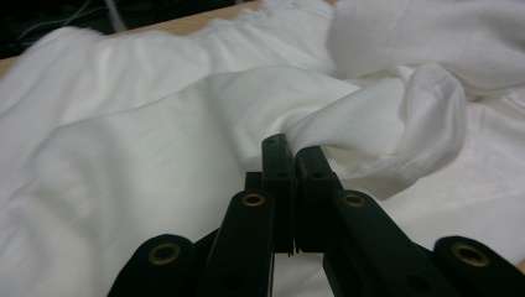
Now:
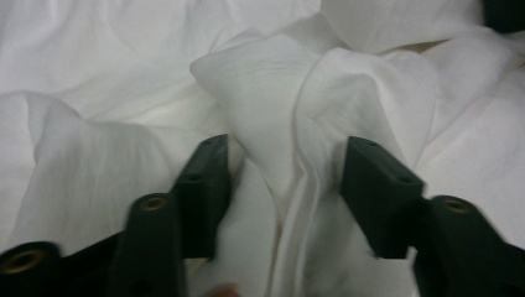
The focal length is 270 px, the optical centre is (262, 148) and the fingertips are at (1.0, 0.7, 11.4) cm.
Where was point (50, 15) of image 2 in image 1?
[100, 87]
